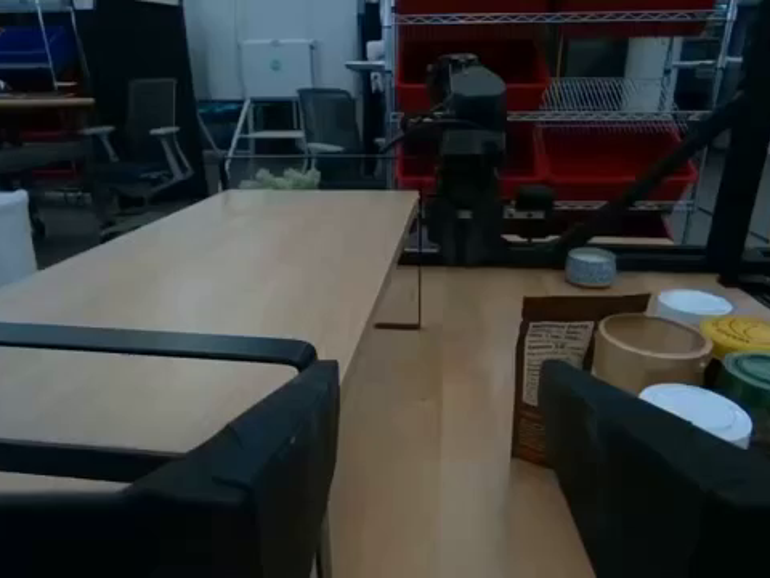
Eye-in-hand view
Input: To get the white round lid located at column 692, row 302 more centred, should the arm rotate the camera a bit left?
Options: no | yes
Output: no
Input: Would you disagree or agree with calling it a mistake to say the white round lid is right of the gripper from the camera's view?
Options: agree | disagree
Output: disagree
